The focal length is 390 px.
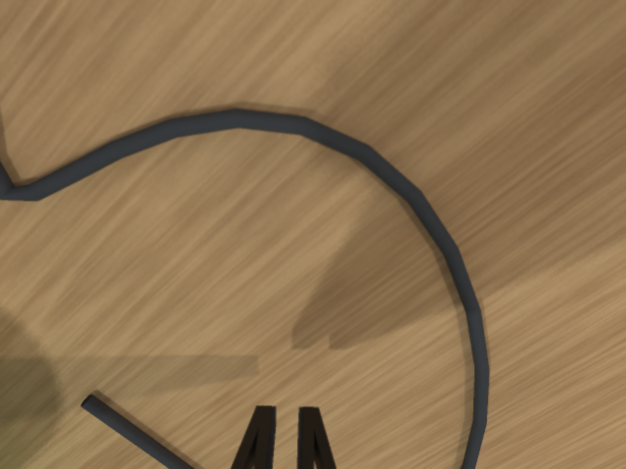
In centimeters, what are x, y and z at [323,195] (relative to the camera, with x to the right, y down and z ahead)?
(0.2, -0.9, 9.1)

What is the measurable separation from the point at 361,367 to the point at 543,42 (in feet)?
0.30

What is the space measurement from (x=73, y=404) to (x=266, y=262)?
7.6cm

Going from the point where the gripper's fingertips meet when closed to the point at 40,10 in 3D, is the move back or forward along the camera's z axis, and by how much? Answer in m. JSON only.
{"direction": "back", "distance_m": 0.021}

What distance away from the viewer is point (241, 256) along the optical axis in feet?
0.32

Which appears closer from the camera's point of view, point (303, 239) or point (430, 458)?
point (303, 239)

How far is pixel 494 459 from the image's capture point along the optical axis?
134mm

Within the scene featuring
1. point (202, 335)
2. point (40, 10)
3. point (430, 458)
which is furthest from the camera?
point (430, 458)

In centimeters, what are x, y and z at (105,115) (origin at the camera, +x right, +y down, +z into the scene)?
(-4.4, -2.5, 8.2)

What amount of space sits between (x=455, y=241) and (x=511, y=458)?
0.09 m

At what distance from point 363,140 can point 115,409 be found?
10.7 centimetres

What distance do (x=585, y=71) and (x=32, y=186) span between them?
120mm

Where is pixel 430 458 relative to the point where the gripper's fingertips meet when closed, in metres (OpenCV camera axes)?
(0.046, 0.032, 0.037)

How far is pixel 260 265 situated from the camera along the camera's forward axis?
0.323ft

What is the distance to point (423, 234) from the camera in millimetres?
97

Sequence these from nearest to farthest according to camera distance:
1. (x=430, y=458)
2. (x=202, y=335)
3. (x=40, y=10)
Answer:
(x=40, y=10) → (x=202, y=335) → (x=430, y=458)

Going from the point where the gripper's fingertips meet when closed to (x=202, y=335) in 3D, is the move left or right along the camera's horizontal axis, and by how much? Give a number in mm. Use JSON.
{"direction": "left", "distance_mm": 24}

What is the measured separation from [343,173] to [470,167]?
1.15 inches

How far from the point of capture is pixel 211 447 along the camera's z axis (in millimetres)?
126

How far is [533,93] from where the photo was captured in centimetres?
8.3

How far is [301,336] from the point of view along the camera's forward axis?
0.11 meters

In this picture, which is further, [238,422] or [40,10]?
[238,422]

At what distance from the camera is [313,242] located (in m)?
0.10

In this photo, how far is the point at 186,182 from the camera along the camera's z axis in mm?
89

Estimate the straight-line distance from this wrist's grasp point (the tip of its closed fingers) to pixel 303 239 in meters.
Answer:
0.04

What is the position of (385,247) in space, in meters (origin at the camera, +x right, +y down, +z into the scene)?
(0.018, 0.003, 0.098)

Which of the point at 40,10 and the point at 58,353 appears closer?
the point at 40,10
